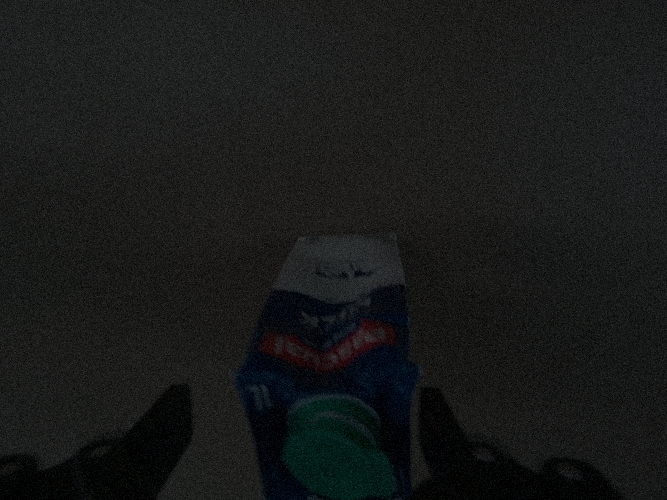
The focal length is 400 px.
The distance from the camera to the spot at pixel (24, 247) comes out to 33.4 centimetres.
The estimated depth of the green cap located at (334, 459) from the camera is 11.8 centimetres.
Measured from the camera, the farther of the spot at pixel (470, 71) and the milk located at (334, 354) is the spot at pixel (470, 71).
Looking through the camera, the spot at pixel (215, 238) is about 31.8 centimetres away.
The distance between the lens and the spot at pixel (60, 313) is 34.8 centimetres.
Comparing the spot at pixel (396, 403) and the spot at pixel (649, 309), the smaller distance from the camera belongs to the spot at pixel (396, 403).
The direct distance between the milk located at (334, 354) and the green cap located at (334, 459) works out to 3.6 centimetres.
